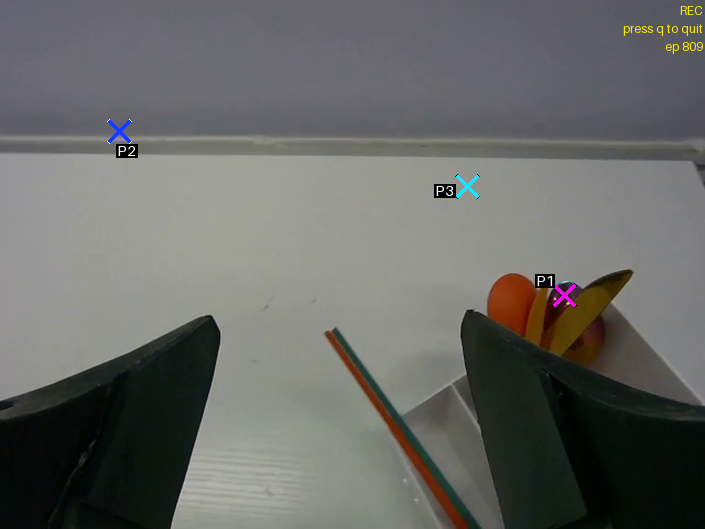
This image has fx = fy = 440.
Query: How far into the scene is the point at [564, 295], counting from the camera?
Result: About 0.249 metres.
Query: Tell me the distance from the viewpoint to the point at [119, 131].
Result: About 0.532 metres.
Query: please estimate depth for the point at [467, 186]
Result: About 0.467 metres.
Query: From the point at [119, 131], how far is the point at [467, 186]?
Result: About 0.424 metres.
